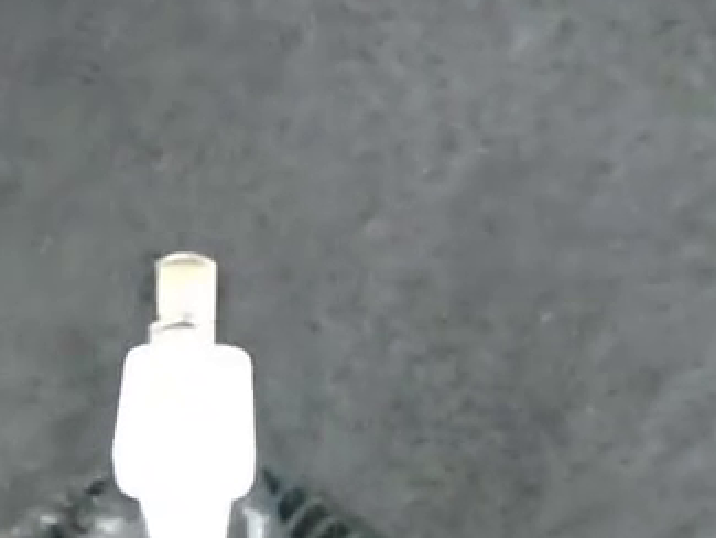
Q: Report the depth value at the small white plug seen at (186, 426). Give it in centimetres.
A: Approximately 10.6 centimetres.
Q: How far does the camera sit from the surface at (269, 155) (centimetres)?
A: Close to 11.0 centimetres.
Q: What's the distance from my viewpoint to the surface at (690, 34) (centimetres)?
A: Maybe 11.3 centimetres.
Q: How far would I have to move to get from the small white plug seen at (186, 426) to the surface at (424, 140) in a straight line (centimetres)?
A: I'd say 4.1 centimetres.
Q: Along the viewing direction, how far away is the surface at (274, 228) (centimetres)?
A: Roughly 11.3 centimetres from the viewpoint.
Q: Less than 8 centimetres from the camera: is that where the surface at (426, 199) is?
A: nope
